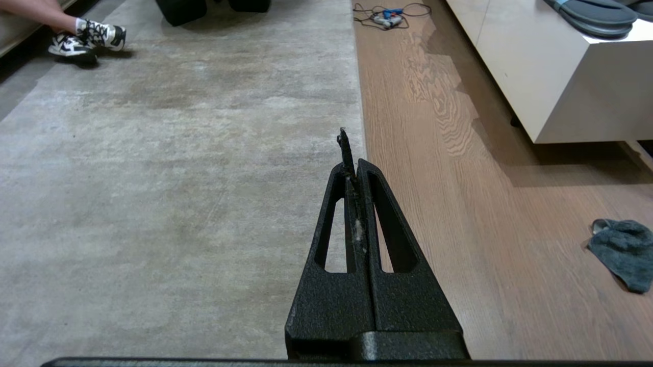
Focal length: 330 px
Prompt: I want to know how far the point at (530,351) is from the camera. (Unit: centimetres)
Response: 68 cm

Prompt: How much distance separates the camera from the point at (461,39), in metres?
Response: 1.59 m

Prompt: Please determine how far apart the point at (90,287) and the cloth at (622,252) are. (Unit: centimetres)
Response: 132 cm

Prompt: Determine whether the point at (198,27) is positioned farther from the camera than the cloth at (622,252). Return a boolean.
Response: True

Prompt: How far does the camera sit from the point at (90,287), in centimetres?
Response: 82 cm

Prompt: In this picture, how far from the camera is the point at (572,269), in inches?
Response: 32 in

